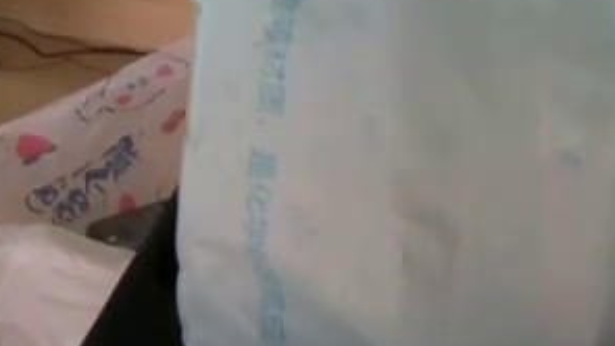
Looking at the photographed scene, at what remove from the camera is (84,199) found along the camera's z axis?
59.4cm

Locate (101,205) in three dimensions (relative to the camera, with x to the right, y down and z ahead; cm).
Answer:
(-16.9, 2.6, 59.9)

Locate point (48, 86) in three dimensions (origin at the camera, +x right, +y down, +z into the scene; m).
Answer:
(-0.318, -0.109, 0.889)

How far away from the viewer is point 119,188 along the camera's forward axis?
0.608 m

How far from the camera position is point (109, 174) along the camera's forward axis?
1.982 feet

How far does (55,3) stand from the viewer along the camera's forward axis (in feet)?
3.368

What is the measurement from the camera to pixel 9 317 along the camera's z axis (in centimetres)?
41.0

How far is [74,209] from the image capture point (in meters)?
0.587

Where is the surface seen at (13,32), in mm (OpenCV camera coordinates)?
(-435, -213, 1066)

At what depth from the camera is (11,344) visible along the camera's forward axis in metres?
0.409

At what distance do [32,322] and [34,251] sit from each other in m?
0.039

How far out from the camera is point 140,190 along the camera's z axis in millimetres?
618

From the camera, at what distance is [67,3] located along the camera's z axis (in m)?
1.012
